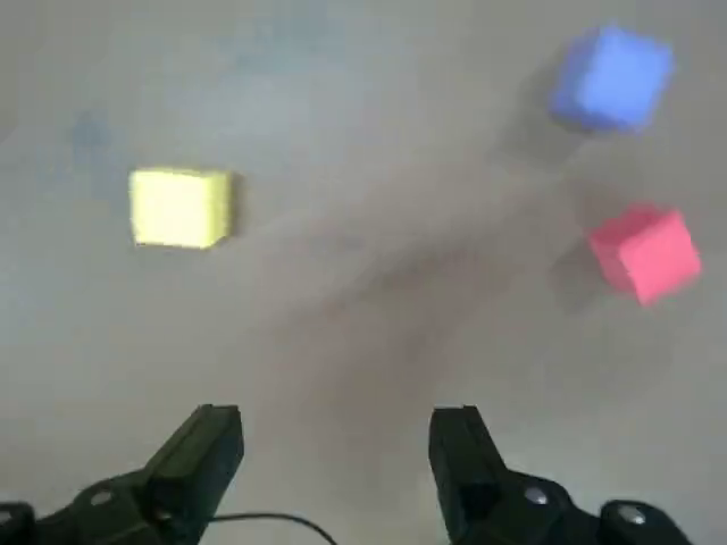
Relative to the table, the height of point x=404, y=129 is 0.0 cm.
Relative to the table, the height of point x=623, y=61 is 6.3 cm.
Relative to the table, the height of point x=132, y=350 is 0.0 cm.
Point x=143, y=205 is 5.8 cm above the table.
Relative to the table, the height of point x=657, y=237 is 6.0 cm.
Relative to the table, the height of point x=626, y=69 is 6.3 cm.
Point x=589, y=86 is 6.3 cm above the table.
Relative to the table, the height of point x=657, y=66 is 6.3 cm.
